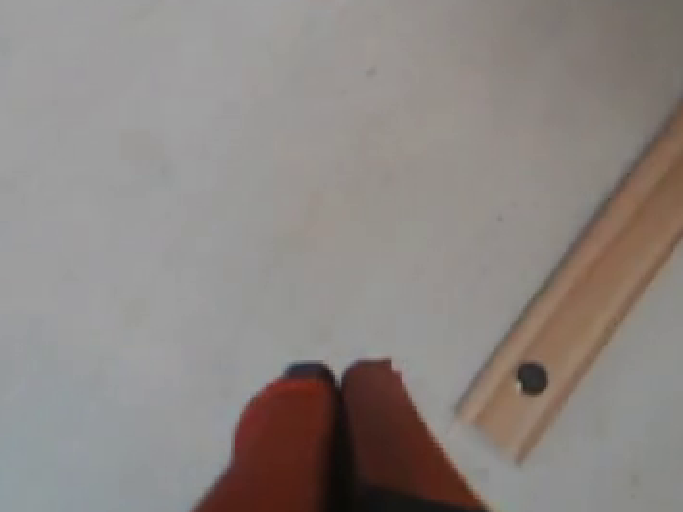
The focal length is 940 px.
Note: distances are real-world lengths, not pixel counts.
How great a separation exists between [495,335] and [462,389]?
0.049ft

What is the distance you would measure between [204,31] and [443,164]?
0.067 metres

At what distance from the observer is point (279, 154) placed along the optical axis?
22.7 cm

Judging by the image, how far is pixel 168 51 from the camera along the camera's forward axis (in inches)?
8.91

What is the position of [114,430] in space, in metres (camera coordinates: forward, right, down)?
(0.221, -0.052, 0.040)

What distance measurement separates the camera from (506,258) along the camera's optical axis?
0.754 ft

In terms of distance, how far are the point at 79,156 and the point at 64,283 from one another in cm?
3.0

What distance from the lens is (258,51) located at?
22.8 cm

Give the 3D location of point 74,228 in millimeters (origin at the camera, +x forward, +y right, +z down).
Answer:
(223, -63, -7)

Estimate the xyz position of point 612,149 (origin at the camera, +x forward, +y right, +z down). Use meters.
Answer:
(0.233, 0.067, -0.026)

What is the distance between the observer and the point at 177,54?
0.742ft

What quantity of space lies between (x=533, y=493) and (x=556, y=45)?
108 mm

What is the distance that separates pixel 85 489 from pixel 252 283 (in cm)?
5.9

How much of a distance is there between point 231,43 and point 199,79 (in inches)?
0.48

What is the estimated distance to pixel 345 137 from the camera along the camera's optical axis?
0.228m

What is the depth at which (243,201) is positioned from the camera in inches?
8.89

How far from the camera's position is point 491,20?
0.233m

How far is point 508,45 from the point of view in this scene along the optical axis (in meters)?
0.233
